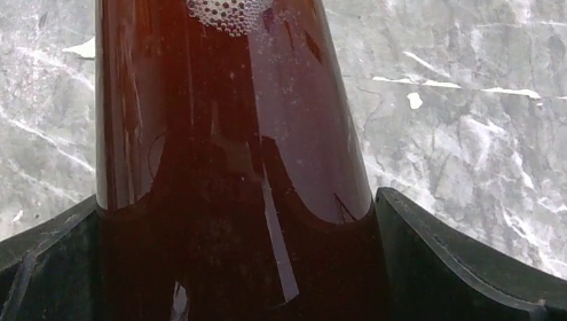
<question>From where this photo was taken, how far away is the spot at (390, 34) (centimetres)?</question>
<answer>About 22.6 centimetres.</answer>
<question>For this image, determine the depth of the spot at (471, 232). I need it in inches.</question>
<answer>About 9.0 inches.</answer>
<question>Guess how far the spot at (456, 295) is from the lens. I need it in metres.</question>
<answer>About 0.082 metres.</answer>
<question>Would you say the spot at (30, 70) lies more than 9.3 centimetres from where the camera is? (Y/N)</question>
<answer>Y.</answer>
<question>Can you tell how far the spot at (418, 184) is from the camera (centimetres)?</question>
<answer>About 22.6 centimetres.</answer>
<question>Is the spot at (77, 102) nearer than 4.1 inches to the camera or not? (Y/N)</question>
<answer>N.</answer>
